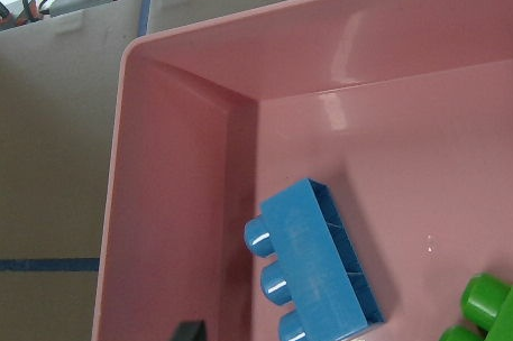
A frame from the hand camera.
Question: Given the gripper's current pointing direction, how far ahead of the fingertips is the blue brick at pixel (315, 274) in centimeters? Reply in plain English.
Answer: Roughly 13.9cm ahead of the tips.

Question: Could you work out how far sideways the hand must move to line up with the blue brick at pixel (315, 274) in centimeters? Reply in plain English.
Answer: About 1.7cm left.

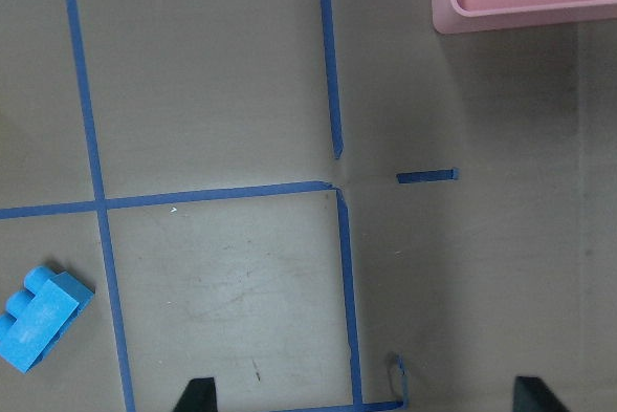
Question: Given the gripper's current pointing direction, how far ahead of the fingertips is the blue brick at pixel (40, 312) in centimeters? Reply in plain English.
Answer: Roughly 30.0cm ahead of the tips.

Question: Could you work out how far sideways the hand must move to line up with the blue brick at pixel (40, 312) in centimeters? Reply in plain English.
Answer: About 29.6cm left.

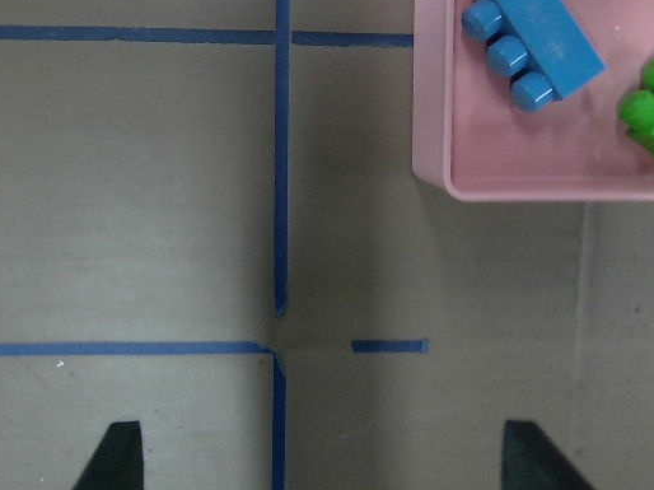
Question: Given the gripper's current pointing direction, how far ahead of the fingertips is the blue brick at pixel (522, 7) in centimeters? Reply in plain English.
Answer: Roughly 27.0cm ahead of the tips.

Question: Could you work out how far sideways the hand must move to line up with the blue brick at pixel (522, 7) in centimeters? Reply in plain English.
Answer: About 15.2cm right.

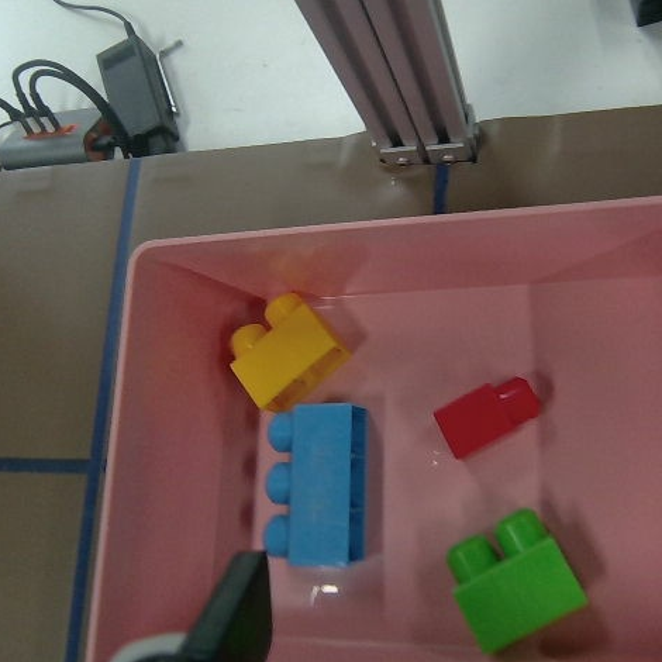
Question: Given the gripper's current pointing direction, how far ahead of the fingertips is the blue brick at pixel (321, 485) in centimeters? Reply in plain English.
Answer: Roughly 22.2cm ahead of the tips.

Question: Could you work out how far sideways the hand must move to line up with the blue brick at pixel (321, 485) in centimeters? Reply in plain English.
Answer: About 6.9cm left.

